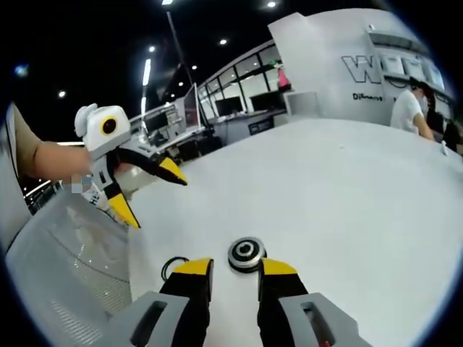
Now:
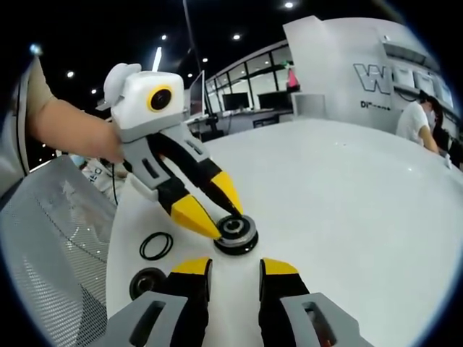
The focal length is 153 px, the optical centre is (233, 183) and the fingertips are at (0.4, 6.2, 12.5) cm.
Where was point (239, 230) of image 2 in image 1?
[251, 253]
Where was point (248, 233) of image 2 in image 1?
[258, 254]
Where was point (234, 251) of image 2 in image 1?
[246, 270]
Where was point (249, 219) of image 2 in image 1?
[257, 241]
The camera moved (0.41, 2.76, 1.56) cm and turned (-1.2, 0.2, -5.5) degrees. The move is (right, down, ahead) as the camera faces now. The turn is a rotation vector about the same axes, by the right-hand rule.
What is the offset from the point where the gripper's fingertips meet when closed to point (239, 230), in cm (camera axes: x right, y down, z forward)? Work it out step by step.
In image 1: (251, 253)
Lens distortion: too large to triangulate
Estimated depth ≈ 13.5 cm
Right of the camera ≈ 0.6 cm
Down from the camera ≈ 4.3 cm
Offset = (right, down, depth) - fingertips = (0.6, 4.3, 13.5) - (0.4, 6.2, 12.5) = (0.2, -1.9, 1.0) cm
Is that point where the fingertips would close? no
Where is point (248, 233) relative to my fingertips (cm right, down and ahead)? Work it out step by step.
In image 1: (258, 254)
Lens distortion: too large to triangulate
Estimated depth ≈ 13.3 cm
Right of the camera ≈ 1.4 cm
Down from the camera ≈ 4.5 cm
Offset = (right, down, depth) - fingertips = (1.4, 4.5, 13.3) - (0.4, 6.2, 12.5) = (1.0, -1.7, 0.8) cm
Is that point where the fingertips would close? maybe
